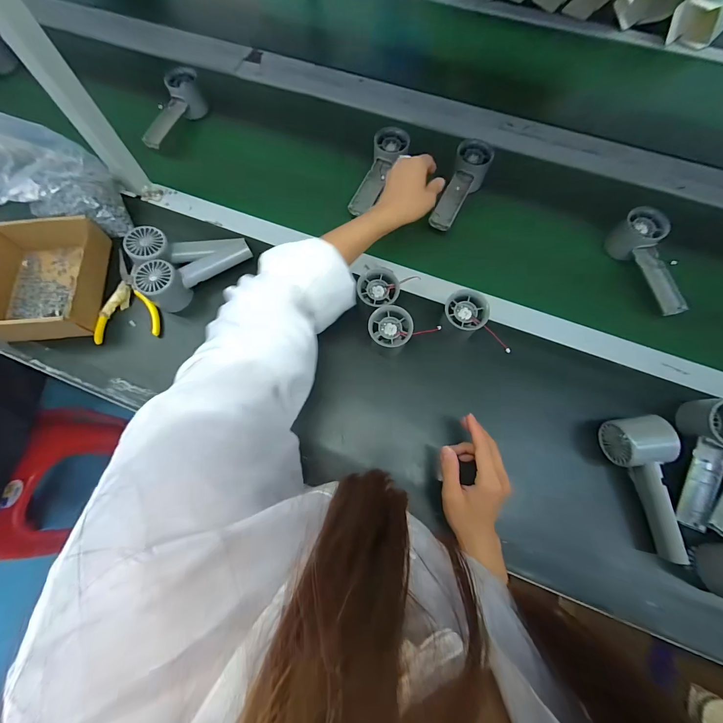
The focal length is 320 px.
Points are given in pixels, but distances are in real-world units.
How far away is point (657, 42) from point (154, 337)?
115.4 centimetres

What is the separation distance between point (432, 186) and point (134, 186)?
19.04 inches

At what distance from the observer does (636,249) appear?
1.573 feet

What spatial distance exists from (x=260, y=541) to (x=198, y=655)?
0.145ft

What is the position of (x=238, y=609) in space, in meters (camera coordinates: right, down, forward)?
(-0.050, 0.100, 0.131)

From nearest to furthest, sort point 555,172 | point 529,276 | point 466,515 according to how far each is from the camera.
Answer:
point 466,515, point 555,172, point 529,276

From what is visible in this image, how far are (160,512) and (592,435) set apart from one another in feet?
1.546

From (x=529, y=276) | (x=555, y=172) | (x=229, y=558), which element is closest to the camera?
(x=229, y=558)

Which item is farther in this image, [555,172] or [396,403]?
[555,172]

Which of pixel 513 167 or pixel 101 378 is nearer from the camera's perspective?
pixel 101 378

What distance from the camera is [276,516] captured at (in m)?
0.168

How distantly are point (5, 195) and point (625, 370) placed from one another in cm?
88.8

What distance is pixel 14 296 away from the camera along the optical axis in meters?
0.487

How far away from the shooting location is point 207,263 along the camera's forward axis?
0.468m

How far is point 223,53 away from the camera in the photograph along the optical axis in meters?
0.686

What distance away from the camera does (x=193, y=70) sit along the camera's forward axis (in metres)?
0.577

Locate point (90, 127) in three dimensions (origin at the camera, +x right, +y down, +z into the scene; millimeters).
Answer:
(-377, -325, 450)

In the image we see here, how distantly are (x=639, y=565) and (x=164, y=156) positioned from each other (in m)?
0.978

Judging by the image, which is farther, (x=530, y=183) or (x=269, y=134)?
(x=269, y=134)

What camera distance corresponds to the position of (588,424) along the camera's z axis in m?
0.413

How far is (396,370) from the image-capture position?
47.9 centimetres

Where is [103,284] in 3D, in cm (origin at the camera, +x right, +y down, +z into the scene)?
(-38.9, -11.6, 48.8)

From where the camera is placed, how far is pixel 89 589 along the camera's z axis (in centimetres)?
12.0
